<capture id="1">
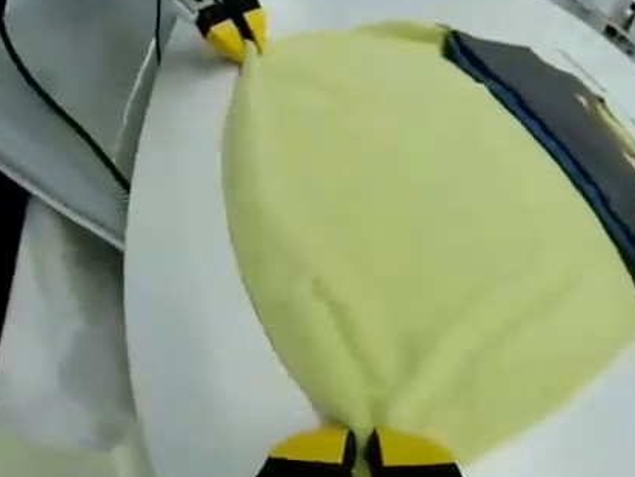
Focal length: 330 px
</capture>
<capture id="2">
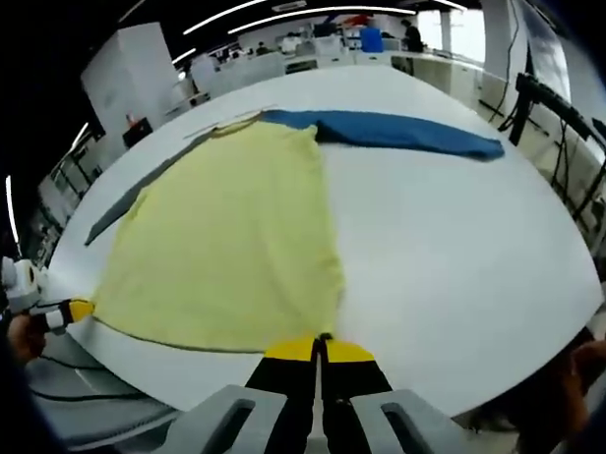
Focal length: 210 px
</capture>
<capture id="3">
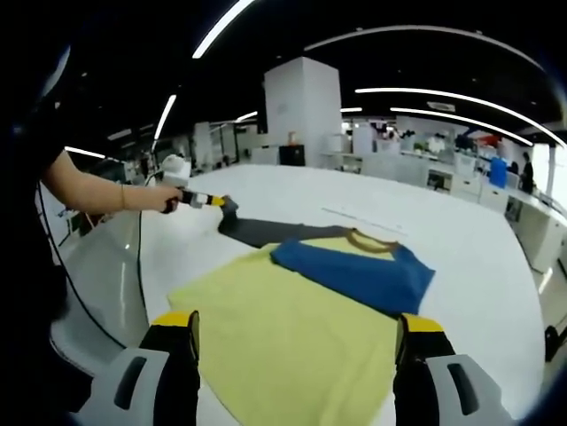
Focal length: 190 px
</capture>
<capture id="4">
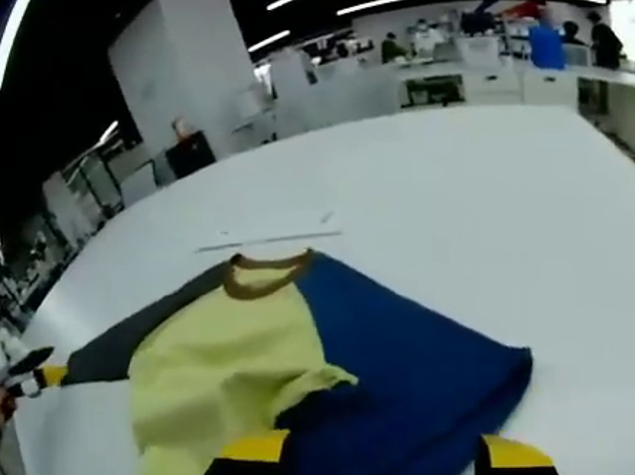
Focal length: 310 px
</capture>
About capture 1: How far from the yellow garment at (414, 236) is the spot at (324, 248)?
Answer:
4.4 cm
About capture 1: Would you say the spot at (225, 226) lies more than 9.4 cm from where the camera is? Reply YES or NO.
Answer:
YES
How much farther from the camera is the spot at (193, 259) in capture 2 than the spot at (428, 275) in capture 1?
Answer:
4.3 cm
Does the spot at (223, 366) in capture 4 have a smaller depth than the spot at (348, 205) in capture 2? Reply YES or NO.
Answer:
NO
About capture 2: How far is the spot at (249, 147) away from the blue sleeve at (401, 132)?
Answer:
21.2 cm
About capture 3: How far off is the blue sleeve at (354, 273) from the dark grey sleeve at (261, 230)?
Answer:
27.7 cm
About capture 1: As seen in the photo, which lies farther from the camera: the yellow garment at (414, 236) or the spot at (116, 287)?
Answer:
the spot at (116, 287)
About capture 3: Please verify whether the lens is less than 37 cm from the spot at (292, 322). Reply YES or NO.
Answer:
YES
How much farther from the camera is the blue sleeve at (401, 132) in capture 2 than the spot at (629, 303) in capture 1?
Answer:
10.0 cm
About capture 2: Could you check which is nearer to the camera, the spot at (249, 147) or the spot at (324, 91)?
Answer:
the spot at (249, 147)
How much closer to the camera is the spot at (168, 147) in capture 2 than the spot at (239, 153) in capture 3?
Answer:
495.3 cm
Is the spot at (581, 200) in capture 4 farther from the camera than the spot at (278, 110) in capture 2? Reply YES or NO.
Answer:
NO
